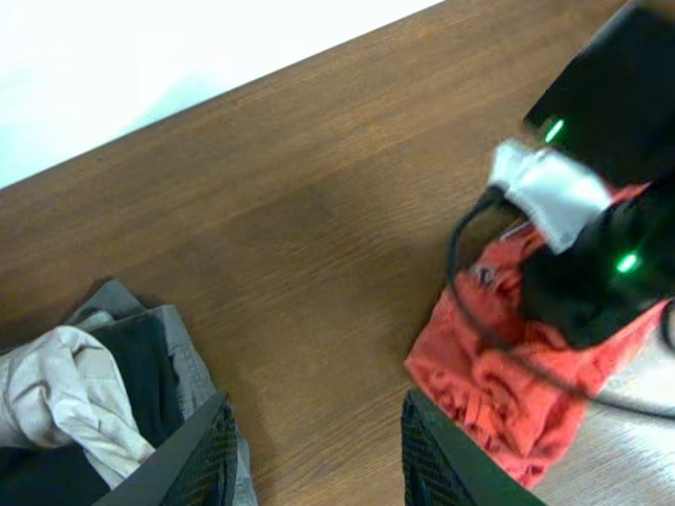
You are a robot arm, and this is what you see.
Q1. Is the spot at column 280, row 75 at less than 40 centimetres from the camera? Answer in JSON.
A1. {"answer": false}

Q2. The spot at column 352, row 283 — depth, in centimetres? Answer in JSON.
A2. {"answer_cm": 48}

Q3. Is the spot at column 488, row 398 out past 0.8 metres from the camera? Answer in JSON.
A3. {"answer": false}

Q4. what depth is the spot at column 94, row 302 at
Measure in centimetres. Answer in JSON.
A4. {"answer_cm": 45}

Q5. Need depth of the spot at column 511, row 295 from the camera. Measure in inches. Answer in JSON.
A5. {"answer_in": 16}

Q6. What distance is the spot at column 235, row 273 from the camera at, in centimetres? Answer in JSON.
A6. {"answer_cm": 48}

